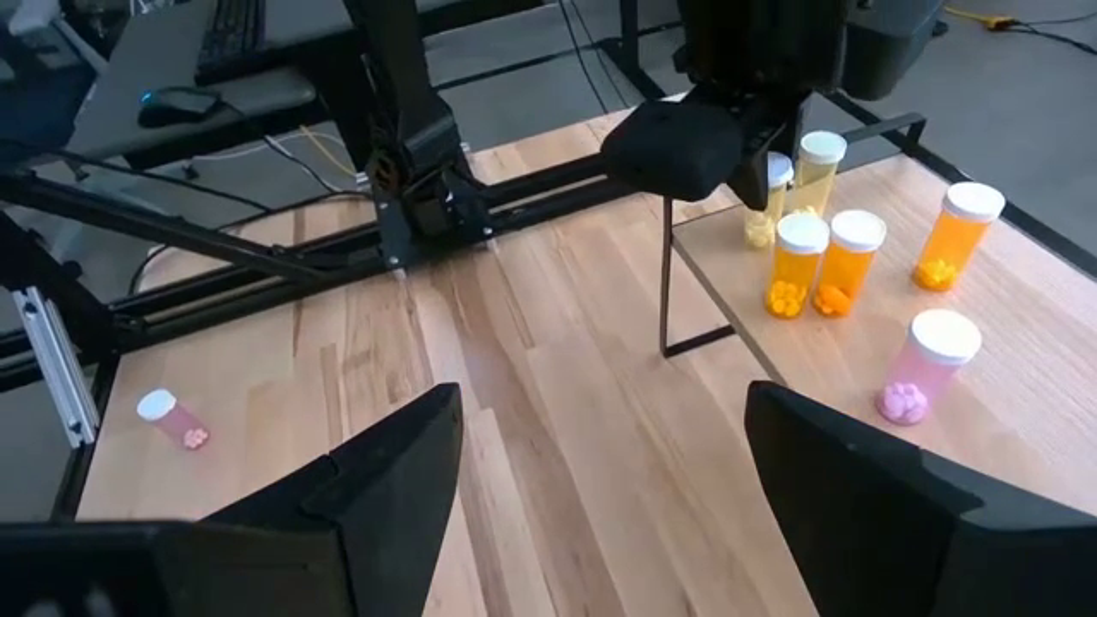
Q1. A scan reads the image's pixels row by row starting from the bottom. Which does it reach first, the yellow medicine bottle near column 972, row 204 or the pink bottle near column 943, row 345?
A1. the pink bottle

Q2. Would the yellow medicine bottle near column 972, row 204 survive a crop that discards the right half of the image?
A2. no

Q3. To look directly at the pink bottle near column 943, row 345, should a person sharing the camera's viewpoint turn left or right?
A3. right

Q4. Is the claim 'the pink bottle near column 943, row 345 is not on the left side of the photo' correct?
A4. yes

